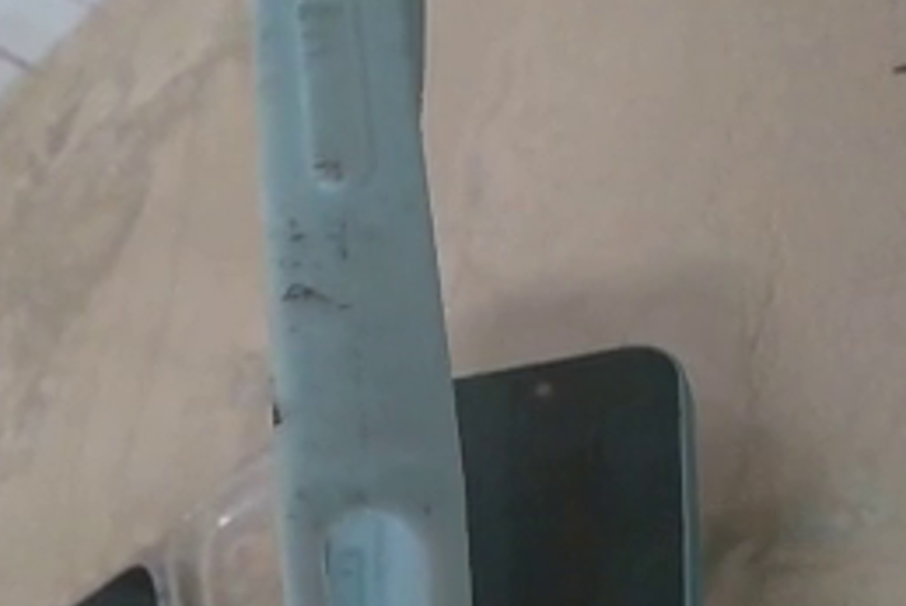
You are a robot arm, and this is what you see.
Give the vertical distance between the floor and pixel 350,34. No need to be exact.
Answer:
189 mm
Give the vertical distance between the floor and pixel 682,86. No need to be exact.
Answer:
0 mm
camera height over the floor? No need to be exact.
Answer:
244 mm
